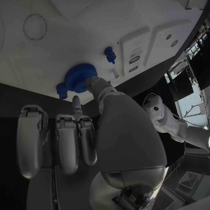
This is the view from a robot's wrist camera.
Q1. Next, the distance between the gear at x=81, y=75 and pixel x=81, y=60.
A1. Around 2.0 centimetres, point to point.

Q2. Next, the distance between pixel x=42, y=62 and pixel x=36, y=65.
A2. Around 1.0 centimetres, point to point.

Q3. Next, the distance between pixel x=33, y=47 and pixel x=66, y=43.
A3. Around 3.9 centimetres, point to point.

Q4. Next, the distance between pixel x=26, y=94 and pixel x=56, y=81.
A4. Around 6.6 centimetres, point to point.

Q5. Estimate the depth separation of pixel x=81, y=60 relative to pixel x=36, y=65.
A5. That's about 3.6 centimetres.

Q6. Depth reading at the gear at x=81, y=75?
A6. 12.5 centimetres from the camera.

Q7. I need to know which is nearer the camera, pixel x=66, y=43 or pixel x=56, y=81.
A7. Pixel x=66, y=43 sits closer.

